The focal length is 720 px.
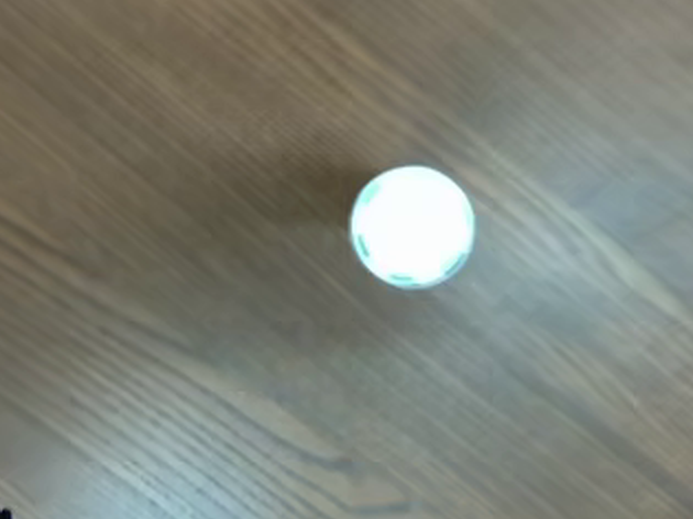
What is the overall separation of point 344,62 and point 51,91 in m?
0.138

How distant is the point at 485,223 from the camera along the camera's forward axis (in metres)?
0.337

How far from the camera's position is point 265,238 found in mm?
342

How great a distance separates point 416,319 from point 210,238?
10.6 cm

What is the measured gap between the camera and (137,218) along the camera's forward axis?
34.4cm

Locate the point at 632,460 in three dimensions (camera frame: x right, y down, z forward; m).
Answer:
(0.141, 0.099, 0.345)

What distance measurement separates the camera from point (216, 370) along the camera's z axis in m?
0.349

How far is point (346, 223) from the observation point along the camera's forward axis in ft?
1.115

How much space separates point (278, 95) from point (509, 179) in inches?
4.48

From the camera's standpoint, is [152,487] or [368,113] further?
[152,487]

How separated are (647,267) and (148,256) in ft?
0.780

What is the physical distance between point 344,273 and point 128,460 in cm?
14.5

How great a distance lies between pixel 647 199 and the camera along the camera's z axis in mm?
333

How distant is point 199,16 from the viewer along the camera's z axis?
0.333 meters

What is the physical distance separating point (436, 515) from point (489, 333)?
0.097 m

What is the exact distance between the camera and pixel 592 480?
0.347 meters

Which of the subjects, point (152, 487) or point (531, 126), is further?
point (152, 487)

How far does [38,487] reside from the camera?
1.181 ft

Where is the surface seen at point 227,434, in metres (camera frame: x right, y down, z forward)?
(-0.059, 0.087, 0.353)

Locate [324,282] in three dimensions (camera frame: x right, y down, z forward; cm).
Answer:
(-1.0, 1.1, 34.3)

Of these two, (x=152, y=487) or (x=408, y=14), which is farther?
(x=152, y=487)
